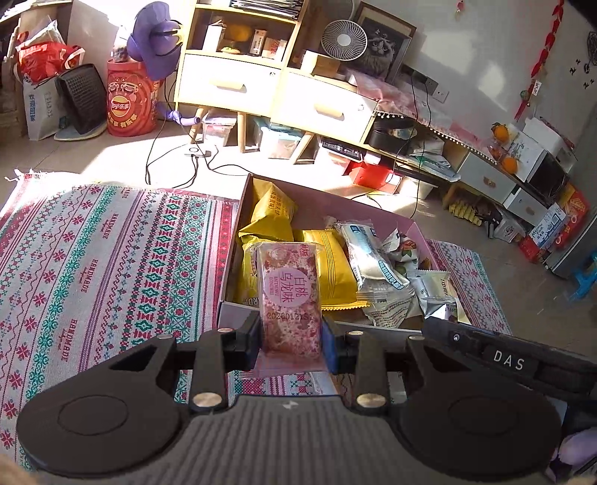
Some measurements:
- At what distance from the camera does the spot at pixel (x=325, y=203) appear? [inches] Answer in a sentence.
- The spot at pixel (x=325, y=203) is at a depth of 14.0 inches.
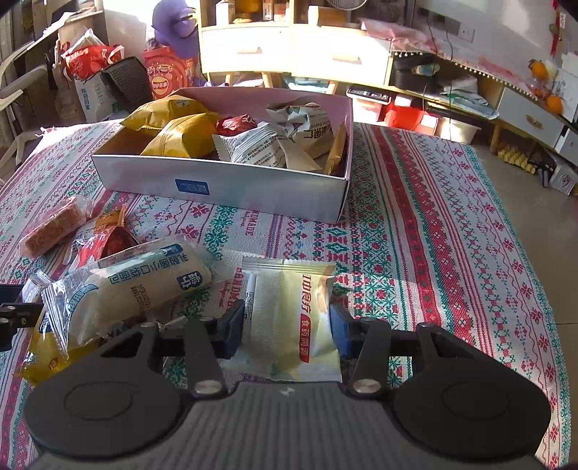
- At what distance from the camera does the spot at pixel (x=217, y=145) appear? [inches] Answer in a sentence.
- The spot at pixel (x=217, y=145) is at a depth of 9.1 inches.
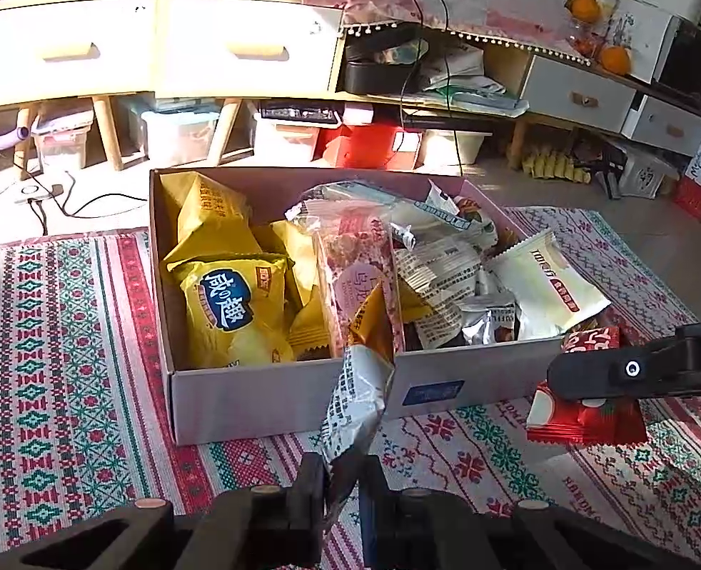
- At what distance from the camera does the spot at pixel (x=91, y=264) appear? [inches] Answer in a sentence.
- The spot at pixel (x=91, y=264) is at a depth of 12.2 inches.
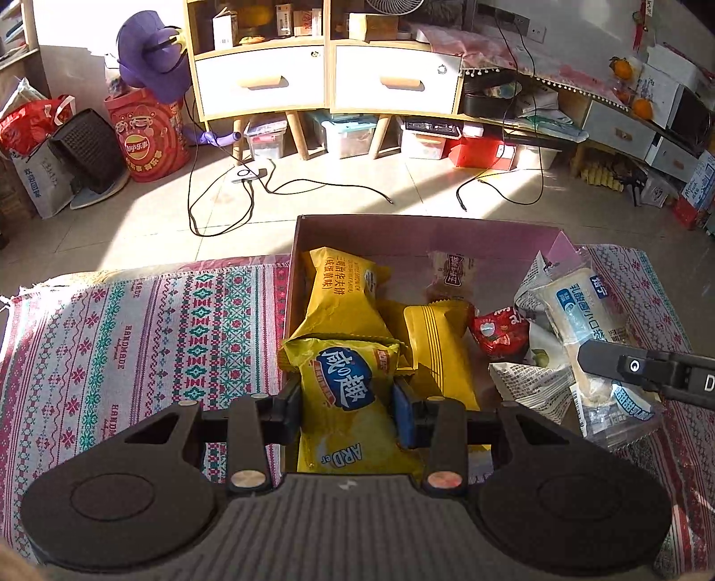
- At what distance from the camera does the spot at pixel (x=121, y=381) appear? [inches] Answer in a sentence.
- The spot at pixel (x=121, y=381) is at a depth of 8.1 inches.
